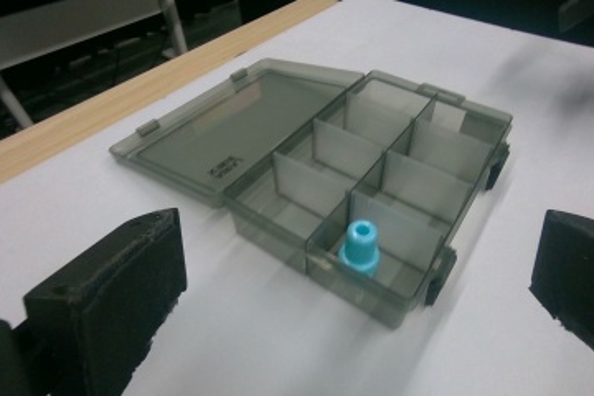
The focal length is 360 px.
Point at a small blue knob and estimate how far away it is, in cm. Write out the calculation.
Location: (358, 253)
Endpoints: (345, 238), (379, 252)
Span in pixels = sqrt((379 - 345)**2 + (252 - 238)**2) = 37 px
Real span ~ 2.3 cm
Depth = focal length * real span / span in pixels = 360 * 2.3 / 37 = 22.4 cm
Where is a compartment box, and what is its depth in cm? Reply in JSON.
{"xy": [317, 146], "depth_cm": 29.2}
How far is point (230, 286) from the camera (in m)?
0.23
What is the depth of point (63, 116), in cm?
38.4
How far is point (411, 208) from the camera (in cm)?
27.2
